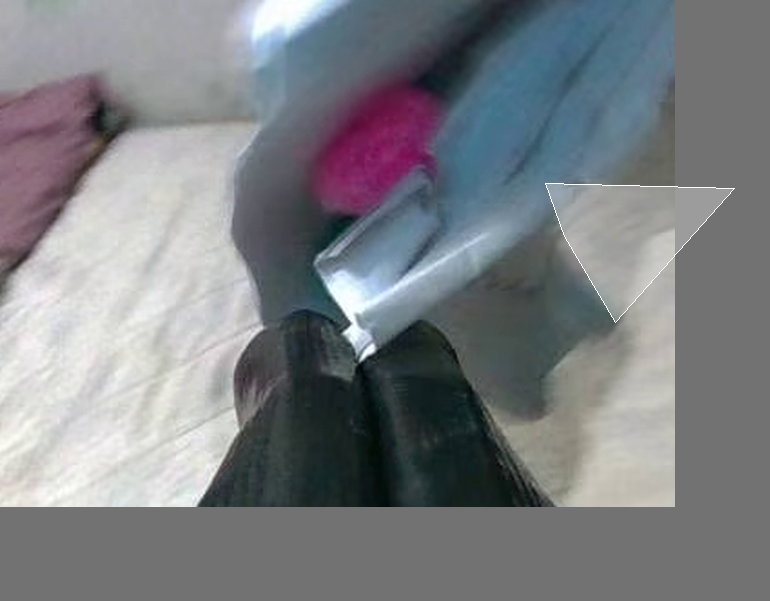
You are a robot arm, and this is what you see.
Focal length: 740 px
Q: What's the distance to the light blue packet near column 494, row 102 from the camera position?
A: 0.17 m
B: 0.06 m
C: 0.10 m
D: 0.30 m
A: C
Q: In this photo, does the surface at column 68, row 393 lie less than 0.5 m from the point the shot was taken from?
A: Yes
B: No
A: B
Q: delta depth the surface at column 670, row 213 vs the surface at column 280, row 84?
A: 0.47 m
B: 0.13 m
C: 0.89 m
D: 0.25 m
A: C
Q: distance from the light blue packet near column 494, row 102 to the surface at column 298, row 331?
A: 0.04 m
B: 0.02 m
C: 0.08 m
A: A
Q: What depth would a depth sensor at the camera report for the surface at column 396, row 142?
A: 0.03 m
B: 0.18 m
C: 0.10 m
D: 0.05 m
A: C
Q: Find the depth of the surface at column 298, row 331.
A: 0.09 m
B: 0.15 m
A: A
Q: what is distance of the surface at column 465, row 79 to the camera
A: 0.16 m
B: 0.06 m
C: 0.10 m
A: C
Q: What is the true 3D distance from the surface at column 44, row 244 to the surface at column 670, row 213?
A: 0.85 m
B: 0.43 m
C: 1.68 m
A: A
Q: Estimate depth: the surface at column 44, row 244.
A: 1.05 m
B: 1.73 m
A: A
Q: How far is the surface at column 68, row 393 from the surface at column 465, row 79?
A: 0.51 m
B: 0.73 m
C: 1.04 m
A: B
